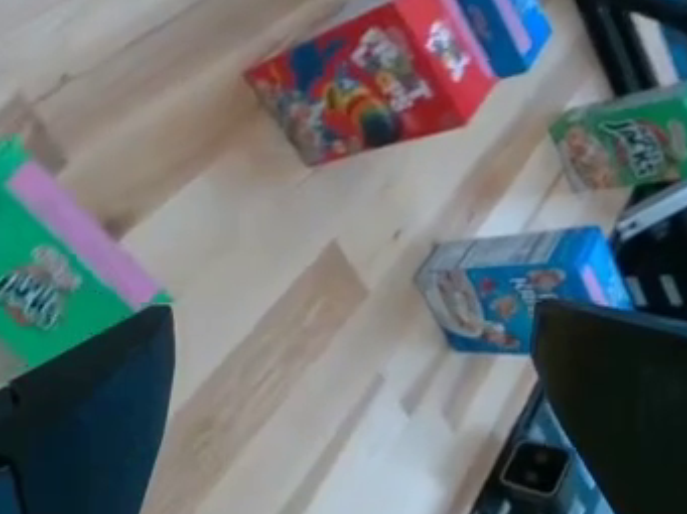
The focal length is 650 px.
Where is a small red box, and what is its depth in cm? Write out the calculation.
Pixel: (387, 81)
Opposite edges: (338, 13), (404, 140)
Apparent size = √((404 - 338)² + (140 - 13)²) = 143 px
Actual size ≈ 7.5 cm
Distance = focal length · actual size / apparent size = 650 · 7.5 / 143 = 34.1 cm
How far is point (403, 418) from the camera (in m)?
0.45
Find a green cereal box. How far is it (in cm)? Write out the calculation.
Pixel: (637, 140)
Opposite edges: (626, 97), (645, 182)
Apparent size = √((645 - 626)² + (182 - 97)²) = 87 px
Actual size ≈ 8.0 cm
Distance = focal length · actual size / apparent size = 650 · 8.0 / 87 = 59.8 cm
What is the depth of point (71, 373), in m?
0.08
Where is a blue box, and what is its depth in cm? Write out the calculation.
Pixel: (484, 277)
Opposite edges: (430, 304), (623, 283)
Apparent size = √((623 - 430)² + (304 - 283)²) = 194 px
Actual size ≈ 12.8 cm
Distance = focal length · actual size / apparent size = 650 · 12.8 / 194 = 42.9 cm
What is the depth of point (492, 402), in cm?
52.2
